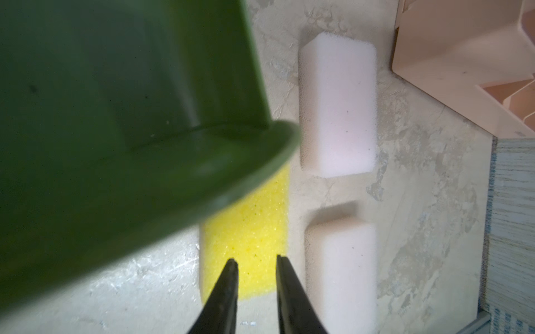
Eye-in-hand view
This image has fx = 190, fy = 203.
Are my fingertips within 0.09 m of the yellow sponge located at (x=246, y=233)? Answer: yes
